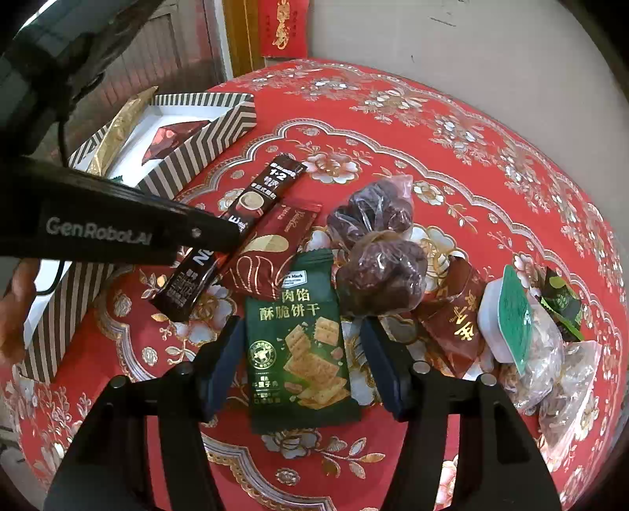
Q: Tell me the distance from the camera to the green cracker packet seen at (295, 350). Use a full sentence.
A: Along the camera's viewing axis, the green cracker packet seen at (295, 350) is 10.9 cm out.
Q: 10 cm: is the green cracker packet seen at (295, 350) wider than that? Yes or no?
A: No
